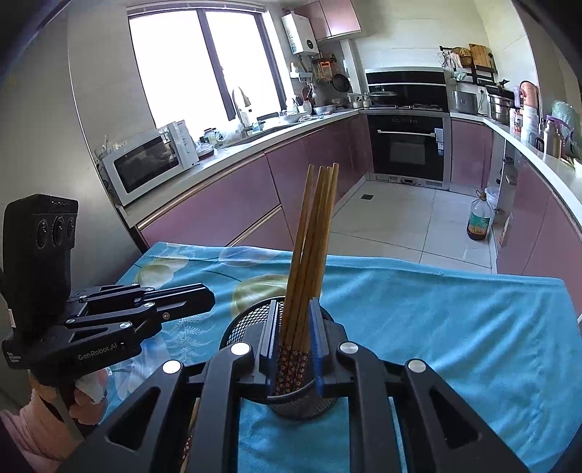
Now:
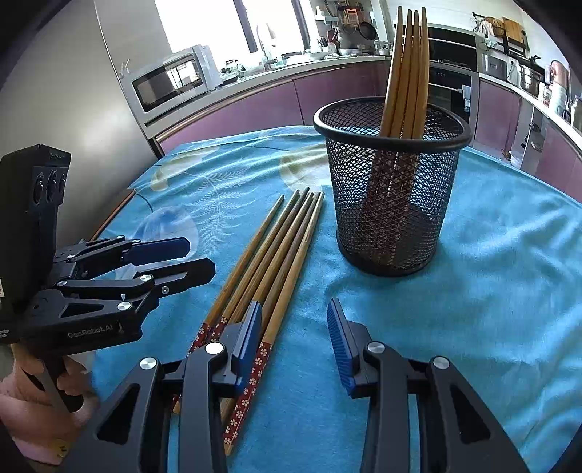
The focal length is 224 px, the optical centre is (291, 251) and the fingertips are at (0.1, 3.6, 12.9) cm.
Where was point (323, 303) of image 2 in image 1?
[250, 434]
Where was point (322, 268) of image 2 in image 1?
[251, 410]
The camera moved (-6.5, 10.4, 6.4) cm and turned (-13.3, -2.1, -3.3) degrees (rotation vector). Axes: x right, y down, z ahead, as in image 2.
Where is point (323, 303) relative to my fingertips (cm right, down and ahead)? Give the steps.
Match in image 1: (250, 434)
Lens distortion: too large to triangulate
Estimated depth ~ 14.1 cm
Right of the camera = (x - centre x) * depth / focal length = (323 - 291) * 14.1 / 224 = 2.0 cm
Down from the camera = (y - centre y) * depth / focal length = (303 - 251) * 14.1 / 224 = 3.3 cm
From the fingertips = (right, down, depth) - fingertips = (2.0, 3.3, 14.1) - (0.1, 3.6, 12.9) = (1.9, -0.3, 1.2) cm
Between the fingers? maybe
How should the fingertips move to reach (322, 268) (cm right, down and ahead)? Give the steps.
Match in image 1: (251, 410)
Lens distortion: too large to triangulate
Estimated depth ~ 16.0 cm
Right of the camera = (x - centre x) * depth / focal length = (322 - 291) * 16.0 / 224 = 2.2 cm
Down from the camera = (y - centre y) * depth / focal length = (268 - 251) * 16.0 / 224 = 1.2 cm
From the fingertips = (right, down, depth) - fingertips = (2.2, 1.2, 16.0) - (0.1, 3.6, 12.9) = (2.1, -2.4, 3.1) cm
Between the fingers? no
